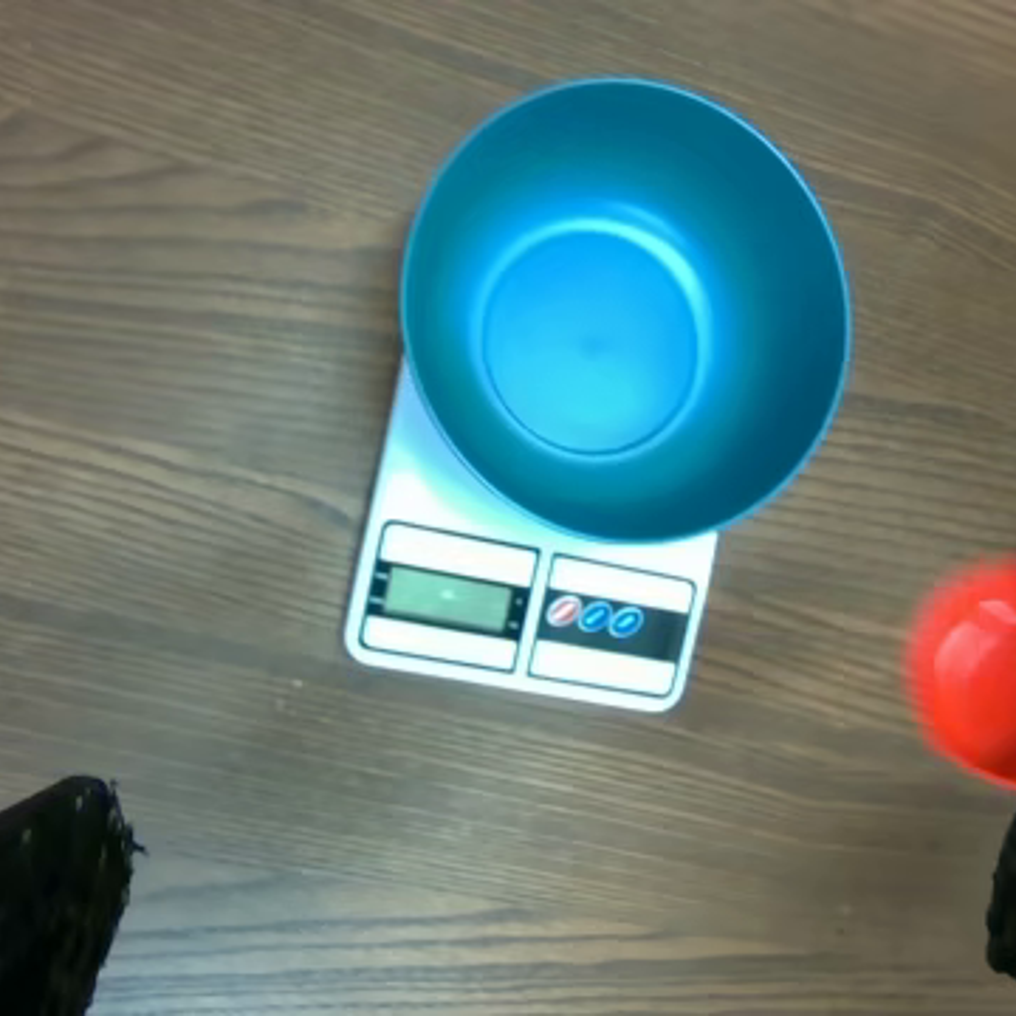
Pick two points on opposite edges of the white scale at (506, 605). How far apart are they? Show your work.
Real span ≈ 15.2 cm
Edge pixels: (371, 511), (707, 586)
Span in pixels = √((707 − 371)² + (586 − 511)²) = 344 px
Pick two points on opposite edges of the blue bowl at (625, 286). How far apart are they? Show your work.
Real span ≈ 16.6 cm
Edge pixels: (462, 148), (790, 475)
Span in pixels = √((790 − 462)² + (475 − 148)²) = 463 px
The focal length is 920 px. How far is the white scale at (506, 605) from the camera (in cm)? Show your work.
Depth = focal length × real span ÷ span in pixels = 920 × 15.2 ÷ 344 = 40.7 cm
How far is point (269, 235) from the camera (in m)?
0.40
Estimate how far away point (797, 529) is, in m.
0.45
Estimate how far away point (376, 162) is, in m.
0.41
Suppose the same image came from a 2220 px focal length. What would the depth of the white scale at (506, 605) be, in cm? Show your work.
Depth = focal length × real span ÷ span in pixels = 2220 × 15.2 ÷ 344 = 98.1 cm
